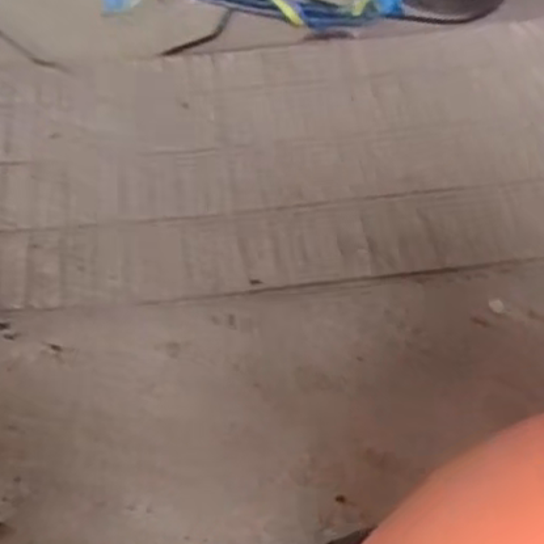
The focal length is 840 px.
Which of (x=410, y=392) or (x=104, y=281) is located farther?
(x=104, y=281)

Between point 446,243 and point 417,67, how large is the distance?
361 mm

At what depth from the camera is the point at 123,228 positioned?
1.074 m

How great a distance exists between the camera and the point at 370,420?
919mm

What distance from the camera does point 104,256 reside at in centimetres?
105.3

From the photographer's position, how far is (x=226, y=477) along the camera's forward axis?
2.872 feet

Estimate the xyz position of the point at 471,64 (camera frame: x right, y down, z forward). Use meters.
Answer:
(0.310, -0.323, 1.311)

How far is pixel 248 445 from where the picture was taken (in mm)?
899

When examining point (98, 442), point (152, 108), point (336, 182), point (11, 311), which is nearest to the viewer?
point (98, 442)

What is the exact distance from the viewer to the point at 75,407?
931mm

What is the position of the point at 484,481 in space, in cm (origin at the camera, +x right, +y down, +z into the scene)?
(6.6, 6.5, 26.4)

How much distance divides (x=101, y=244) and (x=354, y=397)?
0.374m

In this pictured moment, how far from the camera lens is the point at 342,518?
33.31 inches

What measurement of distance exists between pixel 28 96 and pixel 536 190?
0.771 meters

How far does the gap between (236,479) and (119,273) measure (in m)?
0.310

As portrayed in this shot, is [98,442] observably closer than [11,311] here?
Yes

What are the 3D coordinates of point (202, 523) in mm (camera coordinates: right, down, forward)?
(-69, 251, 845)

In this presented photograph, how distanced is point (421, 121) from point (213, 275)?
0.407 meters

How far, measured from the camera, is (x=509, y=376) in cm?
95.8

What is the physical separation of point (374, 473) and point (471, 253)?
0.328 metres

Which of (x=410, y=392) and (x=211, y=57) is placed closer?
(x=410, y=392)

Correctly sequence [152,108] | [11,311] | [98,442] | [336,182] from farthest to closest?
[152,108] → [336,182] → [11,311] → [98,442]

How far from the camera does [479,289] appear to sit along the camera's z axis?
102.7 centimetres
